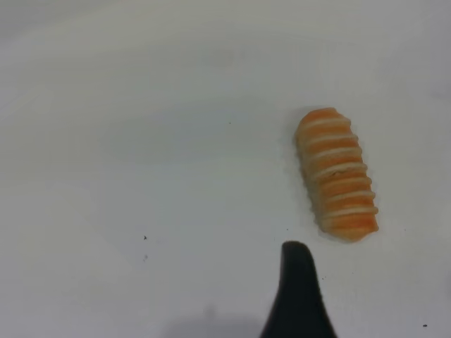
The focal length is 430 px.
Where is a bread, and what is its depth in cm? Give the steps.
Pixel: (334, 168)
Opposite edges: (316, 109), (356, 240)
Span in pixels = √((356 − 316)² + (240 − 109)²) = 137 px
True span ≈ 14.7 cm
Depth = focal length × true span / span in pixels = 430 × 14.7 / 137 = 46.1 cm
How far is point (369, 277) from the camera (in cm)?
44.7
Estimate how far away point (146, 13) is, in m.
0.564
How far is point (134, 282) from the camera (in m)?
0.446
